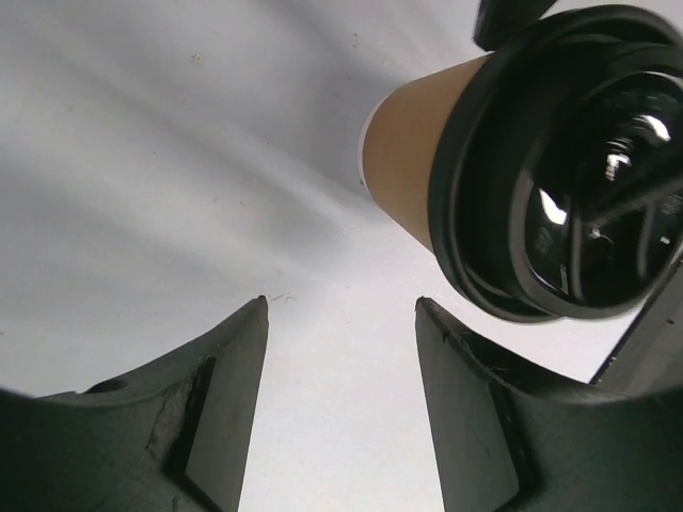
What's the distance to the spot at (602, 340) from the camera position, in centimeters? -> That's 29.8 centimeters.
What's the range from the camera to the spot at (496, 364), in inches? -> It's 3.4 inches away.
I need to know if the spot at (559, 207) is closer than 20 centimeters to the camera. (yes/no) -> Yes
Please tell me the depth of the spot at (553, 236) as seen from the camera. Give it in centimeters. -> Close to 10.3 centimeters.
